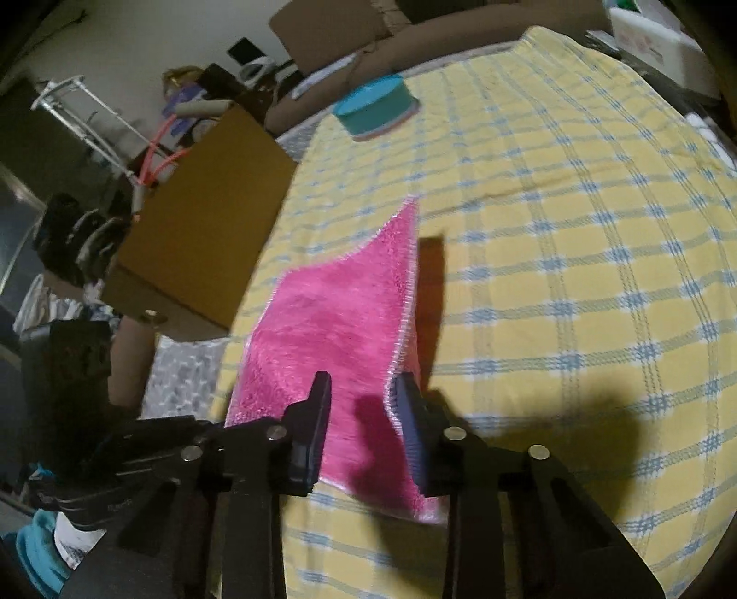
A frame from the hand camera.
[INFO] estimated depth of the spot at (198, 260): 23.5 cm.
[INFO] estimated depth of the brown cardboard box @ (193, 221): 22.9 cm.
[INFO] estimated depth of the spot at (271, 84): 102.9 cm.
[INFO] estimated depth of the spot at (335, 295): 20.6 cm.
